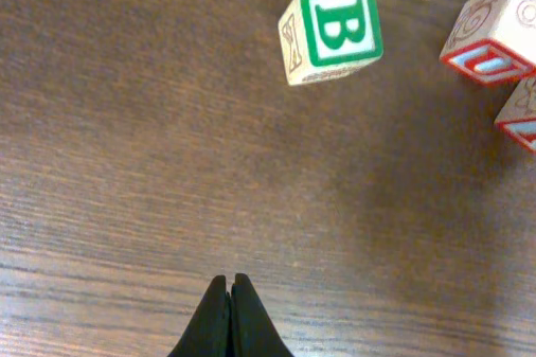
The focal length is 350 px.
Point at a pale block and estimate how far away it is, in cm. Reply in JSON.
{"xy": [328, 23], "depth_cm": 12.9}
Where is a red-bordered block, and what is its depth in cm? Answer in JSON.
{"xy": [485, 60], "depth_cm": 15.1}
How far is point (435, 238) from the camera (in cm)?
17.0
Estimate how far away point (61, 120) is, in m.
0.148
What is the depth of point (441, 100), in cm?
16.8
